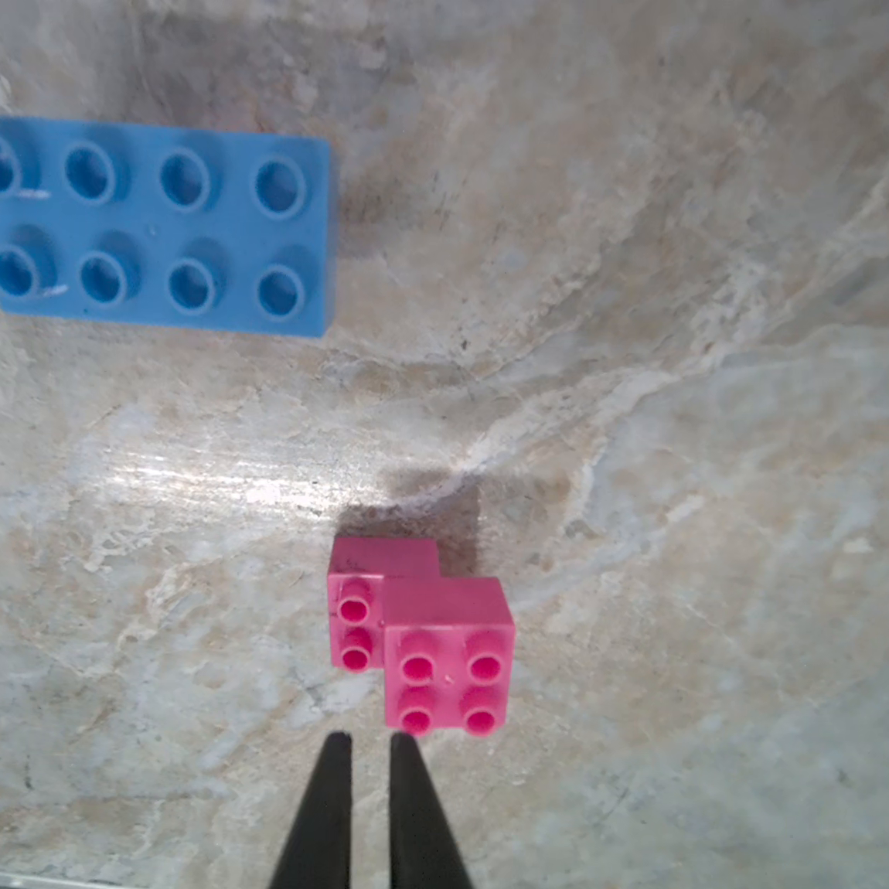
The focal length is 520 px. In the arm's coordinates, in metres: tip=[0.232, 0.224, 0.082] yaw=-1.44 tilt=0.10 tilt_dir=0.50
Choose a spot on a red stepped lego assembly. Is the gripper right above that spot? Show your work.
Red stepped lego assembly: pixel (425, 626)
Where the gripper would land: (389, 641)
Error right in the image: about 0.009 m
Error up in the image: about 0.004 m
Image right, in the arm's axes = (cos(yaw), sin(yaw)) = (cos(-1.44), sin(-1.44)) = (0.130, -0.991)
Image up, in the arm's axes = (-sin(yaw), cos(yaw)) = (0.991, 0.130)
Move = error right * image right + error up * image up = 0.009 * (0.130, -0.991) + 0.004 * (0.991, 0.130) = (0.005, -0.008) m
Target = tip + move = (0.232, 0.224) + (0.005, -0.008) = (0.237, 0.216) m
Distance to move = sqrt(0.005^2 + (-0.008)^2) = 0.009 m
Lined up (within 0.02 m)? 0.009 < 0.02, so yes
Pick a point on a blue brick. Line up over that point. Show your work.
Blue brick: pixel (142, 223)
Where the gripper would land: (389, 641)
Error right in the image: about -0.045 m
Error up in the image: about 0.086 m
Image right, in the arm's axes = (cos(yaw), sin(yaw)) = (cos(-1.44), sin(-1.44)) = (0.130, -0.991)
Image up, in the arm's axes = (-sin(yaw), cos(yaw)) = (0.991, 0.130)
Move = error right * image right + error up * image up = -0.045 * (0.130, -0.991) + 0.086 * (0.991, 0.130) = (0.079, 0.056) m
Target = tip + move = (0.232, 0.224) + (0.079, 0.056) = (0.311, 0.280) m
Distance to move = sqrt(0.079^2 + 0.056^2) = 0.097 m
Lined up already (within 0.02 m)? 0.097 >= 0.02, so no
